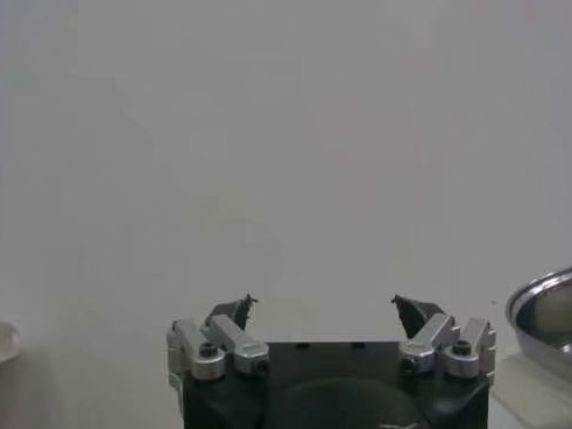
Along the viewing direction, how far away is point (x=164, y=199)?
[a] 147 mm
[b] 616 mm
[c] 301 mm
[b]
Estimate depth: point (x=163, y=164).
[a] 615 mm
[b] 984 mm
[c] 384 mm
[a]
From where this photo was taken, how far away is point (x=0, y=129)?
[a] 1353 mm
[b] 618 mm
[b]
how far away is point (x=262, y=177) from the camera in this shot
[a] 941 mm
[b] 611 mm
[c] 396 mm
[b]
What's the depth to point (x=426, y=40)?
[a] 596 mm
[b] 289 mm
[a]
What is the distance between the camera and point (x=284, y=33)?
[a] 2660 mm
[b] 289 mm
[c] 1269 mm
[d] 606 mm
[d]
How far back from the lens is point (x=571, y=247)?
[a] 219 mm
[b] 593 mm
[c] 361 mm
[b]
